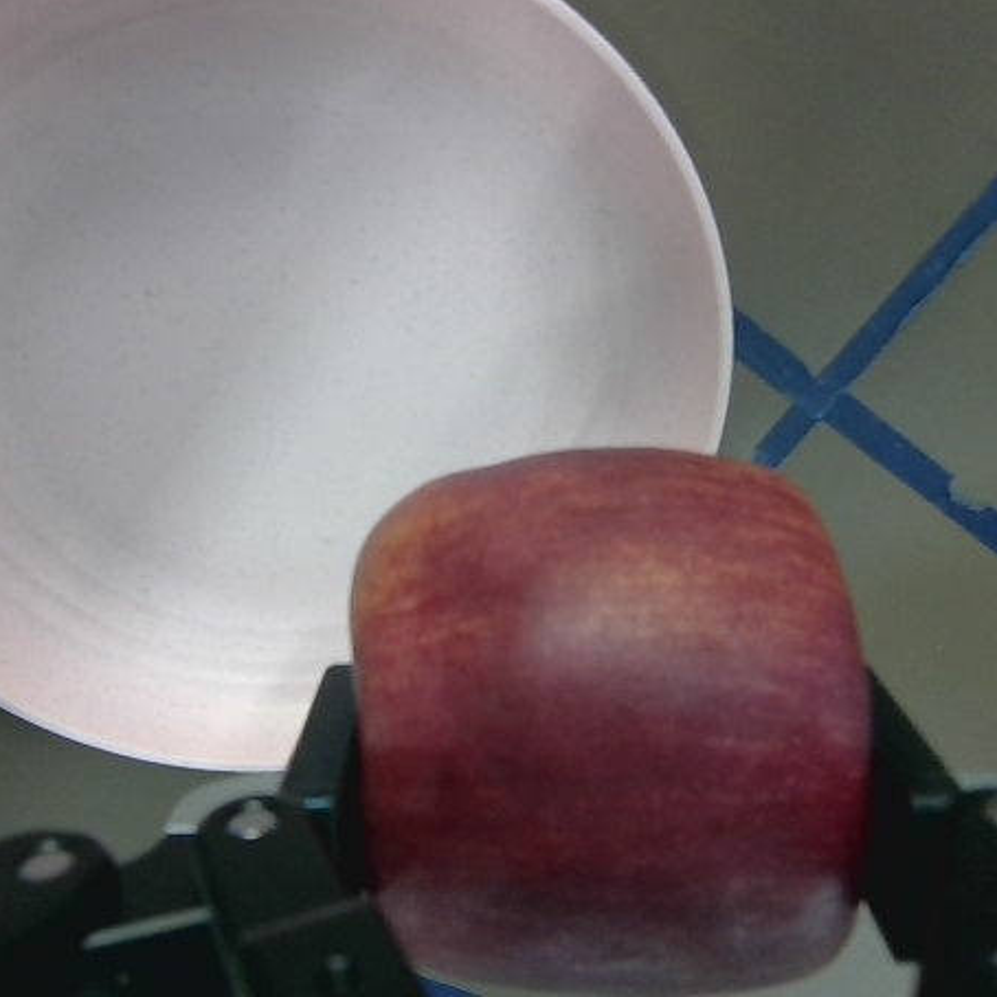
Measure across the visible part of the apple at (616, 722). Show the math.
Actual size ~ 5.9 cm
Endpoints: (361, 740), (868, 705)
Size in pixels = sqrt((868 - 361)**2 + (740 - 705)**2) = 508 px
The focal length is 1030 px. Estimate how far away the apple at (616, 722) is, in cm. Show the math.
Distance from the camera = focal length * actual size / size in pixels = 1030 * 5.9 / 508 = 12.0 cm
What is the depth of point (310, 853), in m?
0.102
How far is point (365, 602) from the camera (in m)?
0.127
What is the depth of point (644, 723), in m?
0.109
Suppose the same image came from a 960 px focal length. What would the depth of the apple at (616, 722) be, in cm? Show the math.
Distance from the camera = focal length * actual size / size in pixels = 960 * 5.9 / 508 = 11.1 cm
